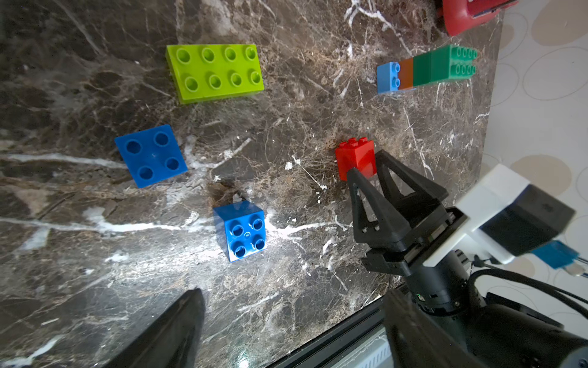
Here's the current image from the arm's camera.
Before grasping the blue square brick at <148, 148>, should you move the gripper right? no
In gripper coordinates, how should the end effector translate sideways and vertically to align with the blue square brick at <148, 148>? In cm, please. left: 9.3 and up: 4.7
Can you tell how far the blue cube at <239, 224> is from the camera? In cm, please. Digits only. 15.1
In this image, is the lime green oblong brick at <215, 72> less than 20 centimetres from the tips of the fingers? yes
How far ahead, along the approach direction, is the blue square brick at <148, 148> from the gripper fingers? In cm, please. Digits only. 6.6
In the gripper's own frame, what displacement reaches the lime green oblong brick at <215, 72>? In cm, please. left: 5.4, up: 8.8 and forward: 10.4
